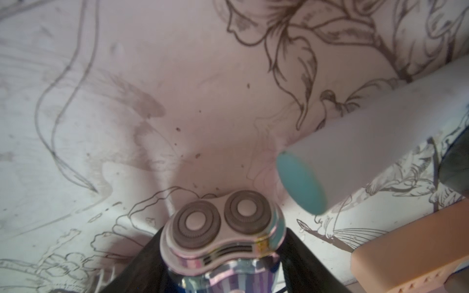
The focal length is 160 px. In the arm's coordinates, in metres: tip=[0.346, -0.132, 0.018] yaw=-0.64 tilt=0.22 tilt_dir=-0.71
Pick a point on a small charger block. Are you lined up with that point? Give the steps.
Small charger block: pixel (406, 261)
Going straight down, the gripper lands at: (223, 223)
Gap right in the image ≈ 0.144 m
Gap up in the image ≈ -0.053 m
Image right, in the arm's axes = (cos(yaw), sin(yaw)) = (cos(-0.64), sin(-0.64)) = (0.802, -0.597)
Image up, in the arm's axes = (-sin(yaw), cos(yaw)) = (0.597, 0.802)
Move = gap right * image right + gap up * image up = 0.144 * (0.802, -0.597) + (-0.053) * (0.597, 0.802) = (0.084, -0.128) m
Target = tip + move = (0.346, -0.132) + (0.084, -0.128) = (0.430, -0.260) m
Distance to move = sqrt(0.084^2 + (-0.128)^2) = 0.153 m
Lined up (within 0.02 m)? 0.153 >= 0.02, so no
